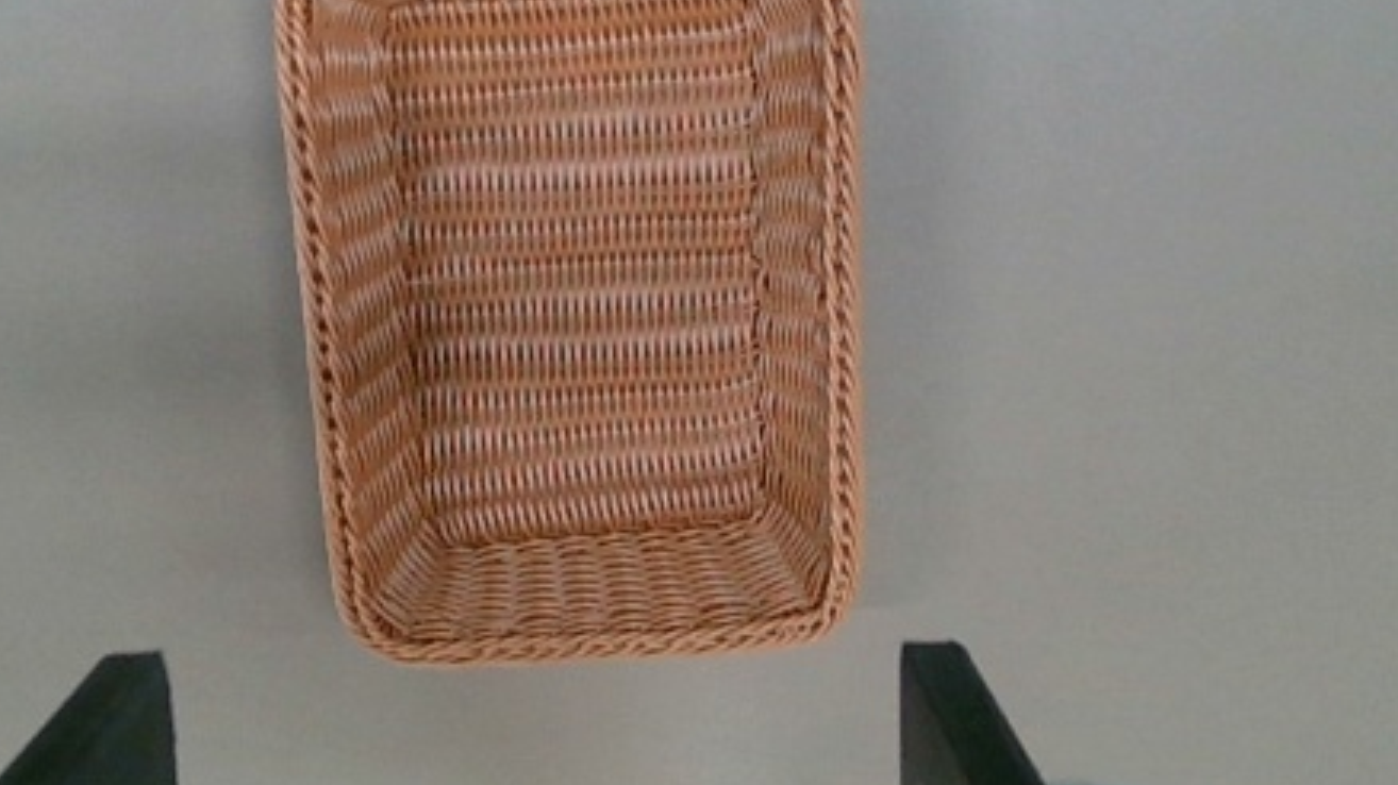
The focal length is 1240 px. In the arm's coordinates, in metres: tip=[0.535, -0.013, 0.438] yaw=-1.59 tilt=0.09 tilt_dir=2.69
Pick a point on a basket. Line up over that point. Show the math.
Basket: pixel (572, 148)
Going straight down, the gripper lands at: (622, 169)
Error right in the image ≈ -0.023 m
Error up in the image ≈ 0.011 m
Image right, in the arm's axes = (cos(yaw), sin(yaw)) = (cos(-1.59), sin(-1.59)) = (-0.019, -1.000)
Image up, in the arm's axes = (-sin(yaw), cos(yaw)) = (1.000, -0.019)
Move = error right × image right + error up × image up = -0.023 × (-0.019, -1.000) + 0.011 × (1.000, -0.019) = (0.011, 0.023) m
Target = tip + move = (0.535, -0.013) + (0.011, 0.023) = (0.546, 0.010) m
Distance to move = √(0.011² + 0.023²) = 0.025 m
Lined up before the move (within 0.02 m)? 0.025 ≥ 0.02, so no
